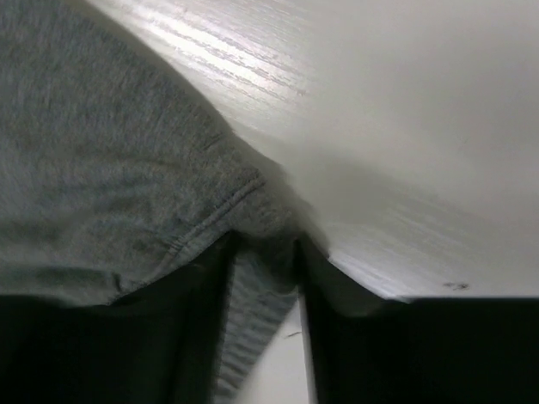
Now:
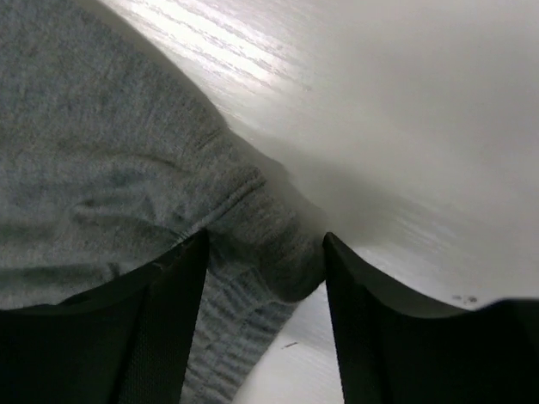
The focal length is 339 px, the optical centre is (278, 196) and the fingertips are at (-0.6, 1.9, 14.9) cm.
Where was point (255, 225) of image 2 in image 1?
[257, 222]
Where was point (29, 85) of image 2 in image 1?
[53, 96]
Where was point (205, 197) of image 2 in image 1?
[211, 193]
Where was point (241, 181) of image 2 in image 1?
[244, 180]
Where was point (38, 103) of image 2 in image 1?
[60, 112]
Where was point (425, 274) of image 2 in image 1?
[416, 262]
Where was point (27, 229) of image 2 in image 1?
[38, 230]
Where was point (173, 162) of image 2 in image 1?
[179, 164]
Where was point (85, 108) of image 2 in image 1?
[100, 116]
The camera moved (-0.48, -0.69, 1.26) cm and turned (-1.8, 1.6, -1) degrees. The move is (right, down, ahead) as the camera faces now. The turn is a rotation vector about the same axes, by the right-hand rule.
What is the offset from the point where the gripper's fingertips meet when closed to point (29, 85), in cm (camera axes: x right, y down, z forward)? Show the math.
In image 1: (53, 96)
Lens distortion: small
With the camera's turn undone = (53, 96) rotated by (1.8, -1.6, 1) degrees = (39, 78)
Parallax in x = 39 - 29 = 10 px
Pixels from centre = 39 - 278 = -239 px
Depth = (focal length * move right - pixels from centre * move ahead) / parallax = (339 * (-0.48) - (-239) * 1.26) / 10 = (-162.72 - (-301.14)) / 10 = 138.42 / 10 = 13.8 cm
Right of the camera: about -10.3 cm
Down from the camera: about -4.6 cm
From the fingertips = (right, down, depth) - fingertips = (-10.3, -4.6, 13.8) - (-0.6, 1.9, 14.9) = (-9.7, -6.5, -1.1) cm
Is that point where the fingertips would close? no
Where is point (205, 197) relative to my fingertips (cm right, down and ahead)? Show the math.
In image 1: (211, 193)
Lens distortion: small
With the camera's turn undone = (211, 193) rotated by (1.8, -1.6, 1) degrees = (201, 181)
Parallax in y = 181 - 197 = -16 px
Pixels from centre = 181 - 196 = -15 px
Depth = (focal length * move down - pixels from centre * move ahead) / parallax = (339 * (-0.69) - (-15) * 1.26) / (-16) = (-233.91 - (-18.9)) / (-16) = -215.01 / (-16) = 13.4 cm
Right of the camera = (x - centre x) * depth / focal length = (205 - 278) * 13.4 / 339 = -2.9 cm
Down from the camera = (y - centre y) * depth / focal length = (197 - 196) * 13.4 / 339 = 0.0 cm
From the fingertips = (right, down, depth) - fingertips = (-2.9, 0.0, 13.4) - (-0.6, 1.9, 14.9) = (-2.3, -1.9, -1.5) cm
Is that point where the fingertips would close? no
